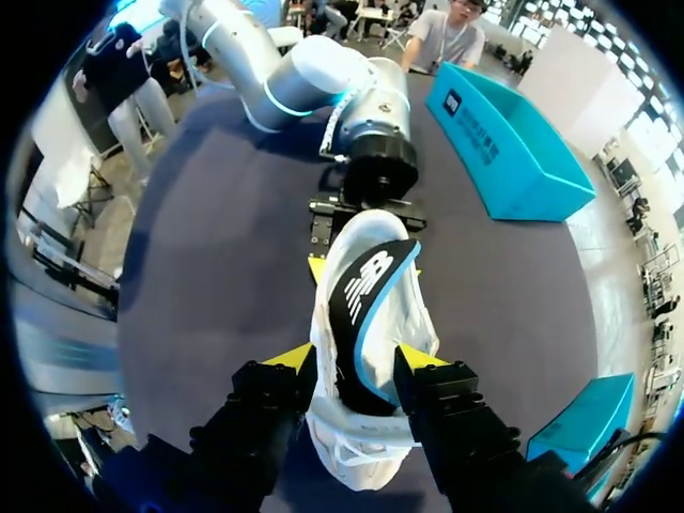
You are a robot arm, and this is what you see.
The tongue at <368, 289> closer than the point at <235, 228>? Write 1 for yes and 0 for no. 1
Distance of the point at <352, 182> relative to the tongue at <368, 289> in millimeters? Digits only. 128
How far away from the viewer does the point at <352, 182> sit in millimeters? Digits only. 219
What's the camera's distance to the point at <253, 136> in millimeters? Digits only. 341
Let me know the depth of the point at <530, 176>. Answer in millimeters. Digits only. 235
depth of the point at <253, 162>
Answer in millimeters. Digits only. 317
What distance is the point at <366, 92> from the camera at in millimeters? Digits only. 238
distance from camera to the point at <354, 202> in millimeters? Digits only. 243
